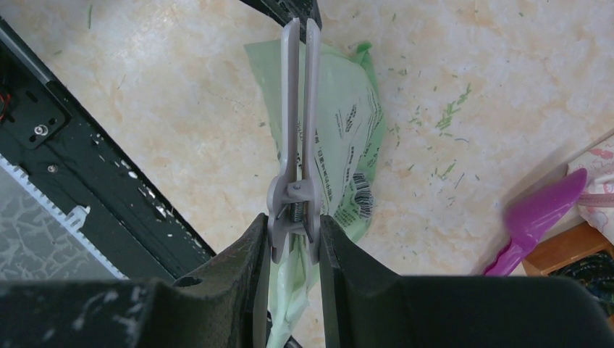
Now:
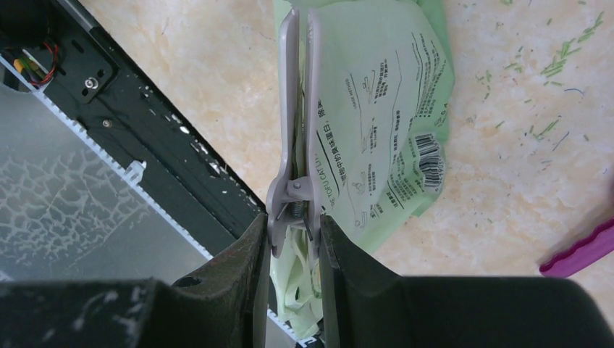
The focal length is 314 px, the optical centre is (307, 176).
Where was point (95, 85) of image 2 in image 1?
[44, 132]
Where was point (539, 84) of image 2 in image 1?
[435, 135]
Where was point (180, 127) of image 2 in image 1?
[129, 173]
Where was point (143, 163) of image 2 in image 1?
[87, 208]
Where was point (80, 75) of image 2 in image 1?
[29, 123]
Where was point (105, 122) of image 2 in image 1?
[50, 167]
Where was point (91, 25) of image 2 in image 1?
[48, 79]
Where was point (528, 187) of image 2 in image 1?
[441, 220]
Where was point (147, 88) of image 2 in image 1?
[98, 135]
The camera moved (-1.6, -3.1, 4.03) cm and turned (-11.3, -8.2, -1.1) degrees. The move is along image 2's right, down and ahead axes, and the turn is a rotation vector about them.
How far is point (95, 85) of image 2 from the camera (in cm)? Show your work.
Match in image 1: (44, 132)
Lens distortion: small
Corrected for the turn = (44, 132) rotated by (11.3, 8.2, 1.1) degrees = (104, 70)
Shift in y = 70 - 85 = -15 px
Pixels from centre = 70 - 176 = -106 px
Depth = (focal length * move down - pixels from centre * move ahead) / shift = (314 * (-3.1) - (-106) * 4.03) / (-15) = (-973.4 - (-427.18)) / (-15) = -546.22 / (-15) = 36.4 cm
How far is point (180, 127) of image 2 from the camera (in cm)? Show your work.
Match in image 1: (129, 173)
Lens distortion: small
Corrected for the turn = (129, 173) rotated by (11.3, 8.2, 1.1) degrees = (182, 109)
Shift in y = 109 - 127 = -18 px
Pixels from centre = 109 - 176 = -67 px
Depth = (focal length * move down - pixels from centre * move ahead) / shift = (314 * (-3.1) - (-67) * 4.03) / (-18) = (-973.4 - (-270.01)) / (-18) = -703.39 / (-18) = 39.1 cm
